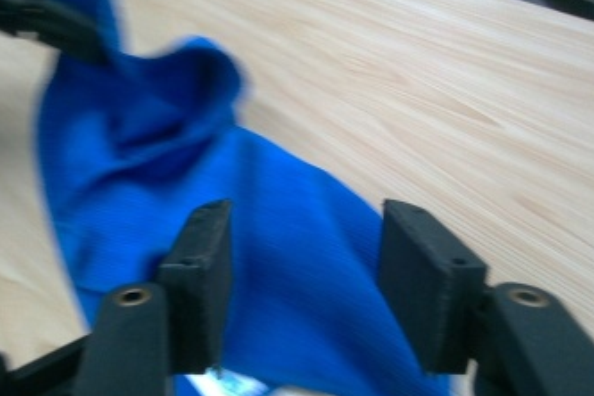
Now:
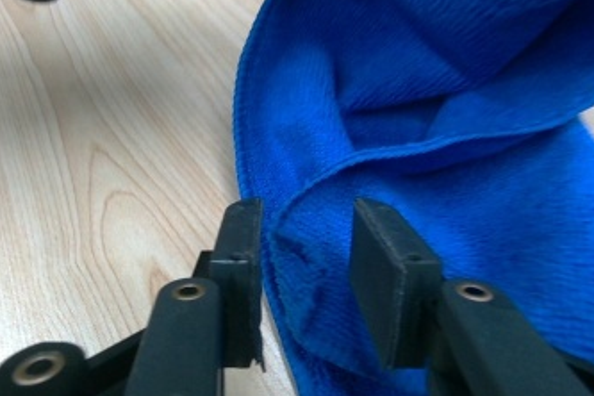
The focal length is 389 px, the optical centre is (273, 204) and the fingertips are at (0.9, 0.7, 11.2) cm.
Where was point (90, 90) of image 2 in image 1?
out of view
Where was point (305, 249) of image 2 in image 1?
[70, 228]
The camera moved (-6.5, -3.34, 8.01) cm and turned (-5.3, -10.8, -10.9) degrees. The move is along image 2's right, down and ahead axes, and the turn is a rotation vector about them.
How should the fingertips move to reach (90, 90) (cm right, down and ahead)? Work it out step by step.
In image 1: out of view, so can't triangulate
Depth ≈ 20.0 cm
Right of the camera = (x - centre x) · depth / focal length = (90 - 273) · 20.0 / 389 = -9.4 cm
Down from the camera = (y - centre y) · depth / focal length = (90 - 204) · 20.0 / 389 = -5.9 cm
Offset = (right, down, depth) - fingertips = (-9.4, -5.9, 20.0) - (0.9, 0.7, 11.2) = (-10.3, -6.6, 8.8) cm
Would the fingertips close on that exact spot? no
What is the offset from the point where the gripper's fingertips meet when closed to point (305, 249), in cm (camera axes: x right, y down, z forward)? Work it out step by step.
In image 1: (70, 228)
Lens distortion: small
With the camera's turn undone = (70, 228) rotated by (5.3, 10.8, 10.9) degrees = (158, 162)
Parallax in x = 158 - 305 = -147 px
Pixels from centre = 158 - 273 = -115 px
Depth = (focal length · move right - pixels from centre · move ahead) / parallax = (389 · (-6.5) - (-115) · 8.01) / (-147) = (-2528.5 - (-921.15)) / (-147) = -1607.35 / (-147) = 10.9 cm
Right of the camera = (x - centre x) · depth / focal length = (305 - 273) · 10.9 / 389 = 0.9 cm
Down from the camera = (y - centre y) · depth / focal length = (249 - 204) · 10.9 / 389 = 1.3 cm
Offset = (right, down, depth) - fingertips = (0.9, 1.3, 10.9) - (0.9, 0.7, 11.2) = (0.0, 0.6, -0.3) cm
Would the fingertips close on that exact spot? yes
